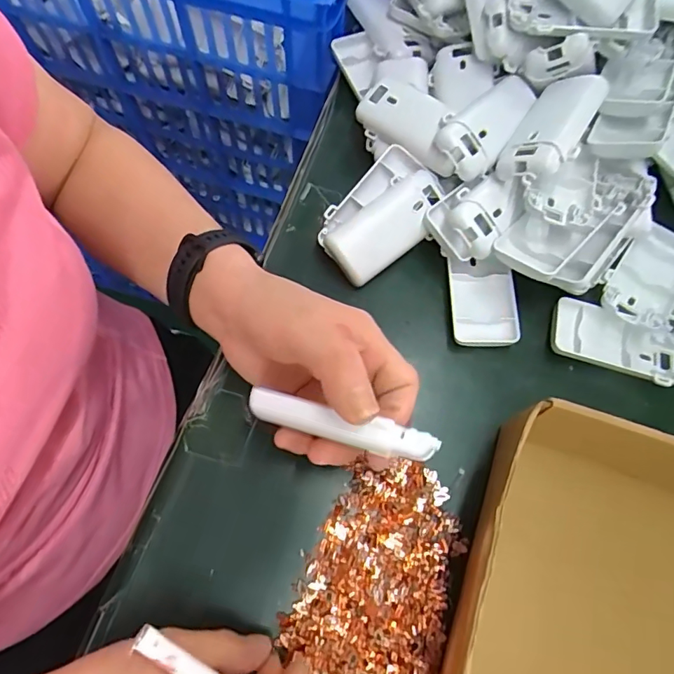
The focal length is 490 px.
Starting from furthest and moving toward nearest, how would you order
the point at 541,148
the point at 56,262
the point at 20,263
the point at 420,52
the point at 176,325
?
1. the point at 176,325
2. the point at 420,52
3. the point at 541,148
4. the point at 56,262
5. the point at 20,263

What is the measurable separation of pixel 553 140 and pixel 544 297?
0.108 metres

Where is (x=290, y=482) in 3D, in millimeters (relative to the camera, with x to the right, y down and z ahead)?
(-29, 91, 309)

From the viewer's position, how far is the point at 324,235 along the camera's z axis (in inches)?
13.97

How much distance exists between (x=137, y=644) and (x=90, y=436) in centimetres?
15.3

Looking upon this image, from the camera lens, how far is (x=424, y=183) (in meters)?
0.351

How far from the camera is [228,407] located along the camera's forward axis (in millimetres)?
325

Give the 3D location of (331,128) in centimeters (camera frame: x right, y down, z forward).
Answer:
(-0.5, -17.5, 41.5)

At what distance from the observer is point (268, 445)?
1.047 ft

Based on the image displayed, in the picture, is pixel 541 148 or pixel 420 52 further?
pixel 420 52

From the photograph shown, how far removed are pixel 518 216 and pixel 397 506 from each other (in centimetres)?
20.6

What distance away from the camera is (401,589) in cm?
28.3

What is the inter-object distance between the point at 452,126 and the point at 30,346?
11.30 inches

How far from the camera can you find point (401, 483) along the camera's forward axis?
308 millimetres

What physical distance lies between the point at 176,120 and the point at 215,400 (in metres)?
0.393

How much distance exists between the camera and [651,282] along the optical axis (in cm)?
35.9

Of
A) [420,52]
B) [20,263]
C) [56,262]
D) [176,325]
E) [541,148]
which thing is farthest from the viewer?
[176,325]

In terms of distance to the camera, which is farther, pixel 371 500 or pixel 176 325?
pixel 176 325

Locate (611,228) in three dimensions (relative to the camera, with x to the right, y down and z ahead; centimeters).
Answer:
(18.2, -7.2, 32.8)

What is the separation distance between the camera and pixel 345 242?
34.9 centimetres

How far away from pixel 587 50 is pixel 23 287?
1.208ft

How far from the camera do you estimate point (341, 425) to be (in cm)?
22.9
